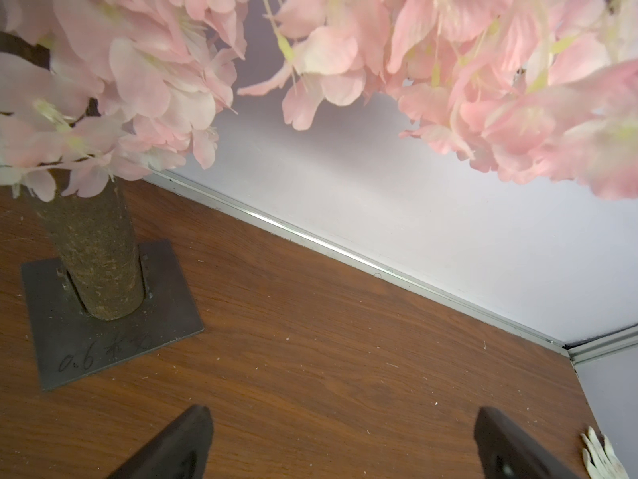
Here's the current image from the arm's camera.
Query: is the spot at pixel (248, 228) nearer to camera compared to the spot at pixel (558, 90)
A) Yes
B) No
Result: B
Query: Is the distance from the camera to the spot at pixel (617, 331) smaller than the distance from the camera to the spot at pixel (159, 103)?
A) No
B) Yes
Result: A
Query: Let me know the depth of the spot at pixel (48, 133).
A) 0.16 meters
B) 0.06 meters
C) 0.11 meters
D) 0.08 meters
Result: C
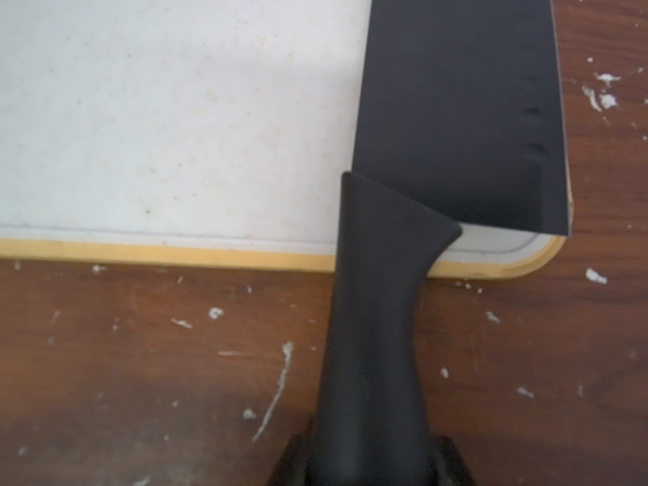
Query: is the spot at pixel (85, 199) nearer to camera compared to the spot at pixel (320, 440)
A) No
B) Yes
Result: A
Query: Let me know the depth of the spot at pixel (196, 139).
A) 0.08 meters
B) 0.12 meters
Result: B
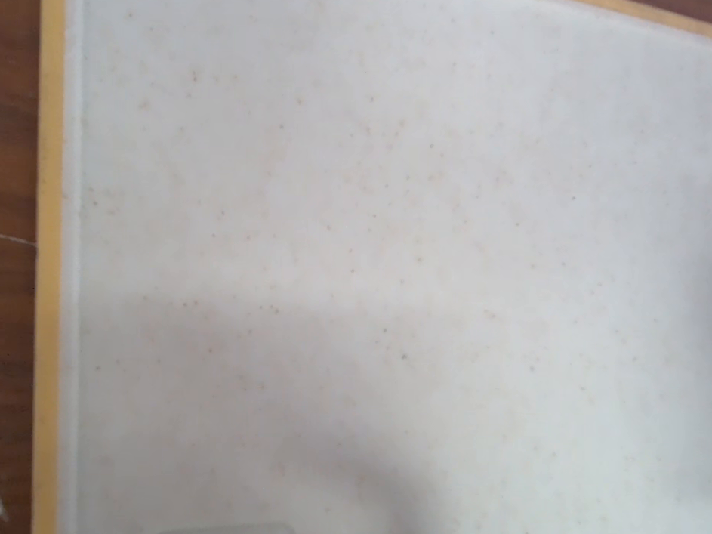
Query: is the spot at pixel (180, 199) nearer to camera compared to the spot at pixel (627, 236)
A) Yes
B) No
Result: A
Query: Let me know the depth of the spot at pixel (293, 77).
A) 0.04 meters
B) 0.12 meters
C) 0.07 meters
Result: B
